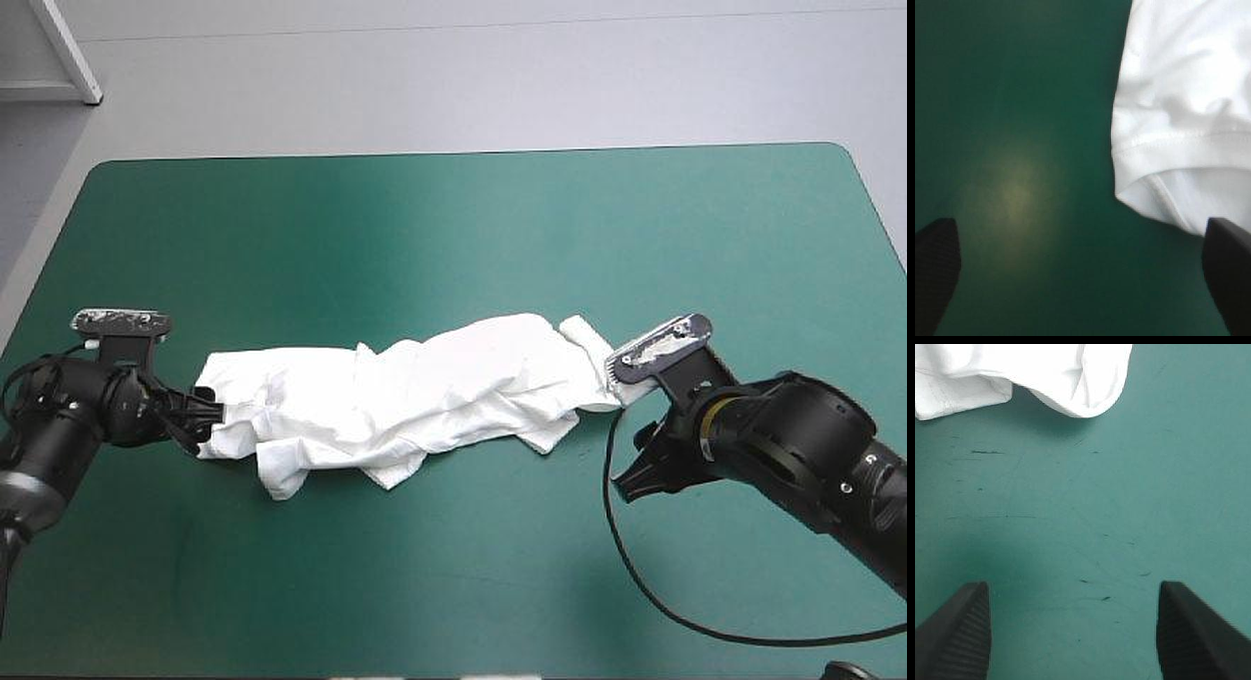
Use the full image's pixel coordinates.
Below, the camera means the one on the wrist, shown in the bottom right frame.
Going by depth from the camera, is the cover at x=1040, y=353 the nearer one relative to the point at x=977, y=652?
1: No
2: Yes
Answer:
1
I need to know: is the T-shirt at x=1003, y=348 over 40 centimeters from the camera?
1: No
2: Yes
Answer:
1
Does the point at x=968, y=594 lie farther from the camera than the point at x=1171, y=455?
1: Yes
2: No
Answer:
2
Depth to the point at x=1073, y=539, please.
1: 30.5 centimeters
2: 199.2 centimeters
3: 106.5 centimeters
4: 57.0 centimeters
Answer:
1
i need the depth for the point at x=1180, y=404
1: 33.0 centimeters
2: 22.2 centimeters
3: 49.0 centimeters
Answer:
1
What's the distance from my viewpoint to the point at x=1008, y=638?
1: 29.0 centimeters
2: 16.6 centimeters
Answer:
1
